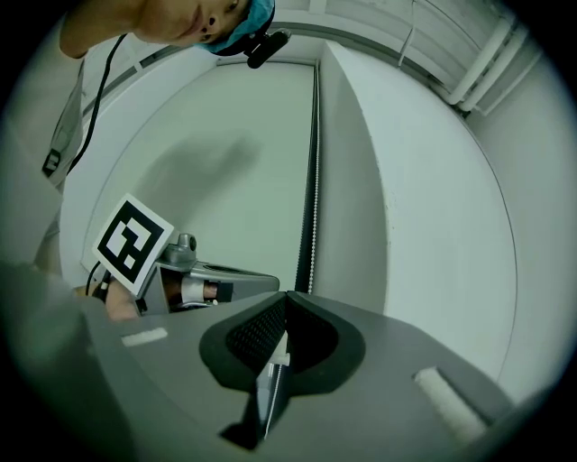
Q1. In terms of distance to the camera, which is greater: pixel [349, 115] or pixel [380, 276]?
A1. Pixel [349, 115] is deeper.

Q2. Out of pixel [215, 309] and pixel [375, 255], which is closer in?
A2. Looks like pixel [215, 309].

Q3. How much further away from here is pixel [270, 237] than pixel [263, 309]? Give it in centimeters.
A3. by 18.5 centimeters

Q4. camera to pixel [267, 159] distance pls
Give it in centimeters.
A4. 32.1 centimeters from the camera.

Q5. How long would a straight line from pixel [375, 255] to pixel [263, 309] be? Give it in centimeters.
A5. Straight line: 8.8 centimeters.

